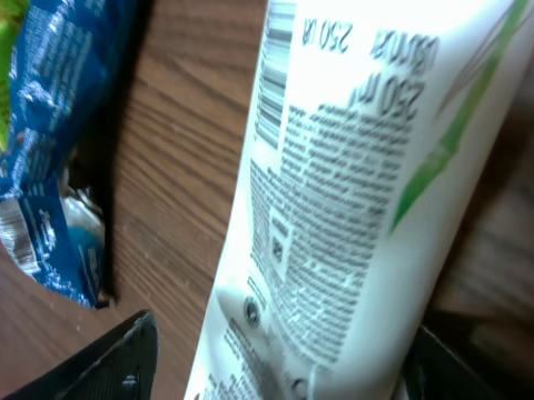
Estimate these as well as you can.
<question>Looking from the camera, on which side of the packet at pixel (72, 38) would you find the white tube at pixel (388, 73), right or left?</question>
<answer>right</answer>
<question>In standard pixel coordinates, does the white tube at pixel (388, 73) have a larger x-coordinate than the packet at pixel (72, 38)?</question>
<answer>yes</answer>
